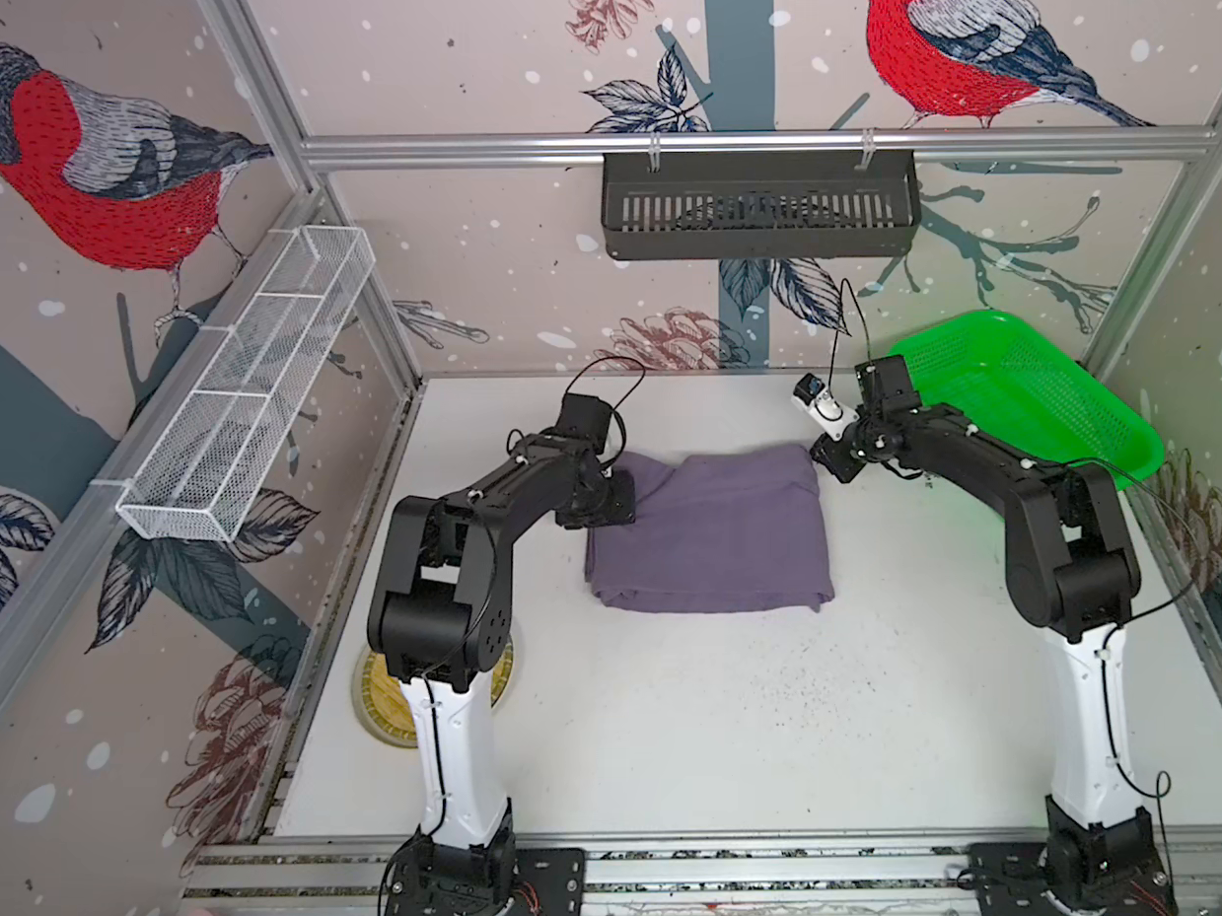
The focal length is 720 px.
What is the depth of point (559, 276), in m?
1.160
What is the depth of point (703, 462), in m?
1.039
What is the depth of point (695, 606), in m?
0.945
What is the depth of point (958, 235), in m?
1.099
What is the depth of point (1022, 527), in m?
0.610
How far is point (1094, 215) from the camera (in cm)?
106.3
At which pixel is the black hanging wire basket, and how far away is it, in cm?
(656, 206), 97.4 cm
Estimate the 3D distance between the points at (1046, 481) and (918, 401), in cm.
25.7
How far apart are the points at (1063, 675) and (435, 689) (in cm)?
52.9
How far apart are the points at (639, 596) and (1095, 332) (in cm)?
88.8
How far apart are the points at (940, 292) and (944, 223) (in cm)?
13.3
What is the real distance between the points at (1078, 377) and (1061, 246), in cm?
20.4
